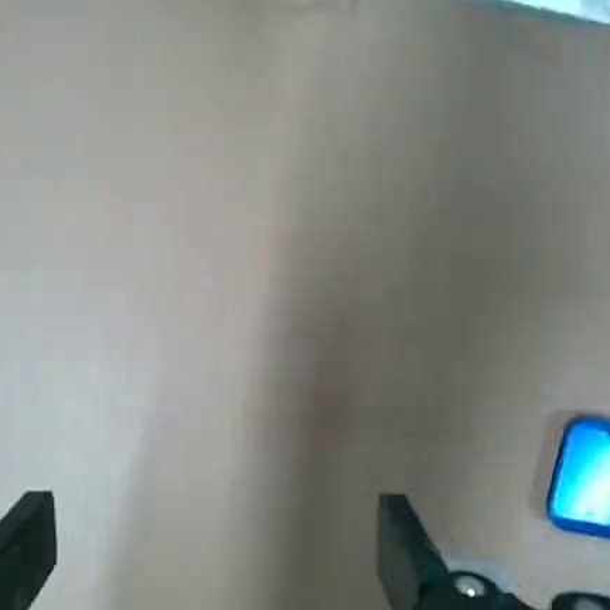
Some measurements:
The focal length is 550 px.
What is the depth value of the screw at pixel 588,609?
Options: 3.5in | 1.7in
3.5in
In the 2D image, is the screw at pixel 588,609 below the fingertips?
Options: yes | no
yes
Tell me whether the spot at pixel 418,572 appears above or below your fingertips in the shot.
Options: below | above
below
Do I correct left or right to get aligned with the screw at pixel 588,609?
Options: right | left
right
